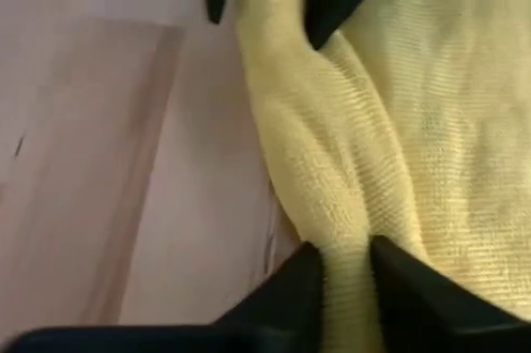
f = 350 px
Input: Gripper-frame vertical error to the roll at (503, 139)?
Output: 2.9 centimeters up
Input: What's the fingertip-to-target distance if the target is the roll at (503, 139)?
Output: 7.7 centimeters
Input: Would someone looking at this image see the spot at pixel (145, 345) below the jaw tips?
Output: yes
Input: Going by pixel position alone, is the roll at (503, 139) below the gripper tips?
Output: no
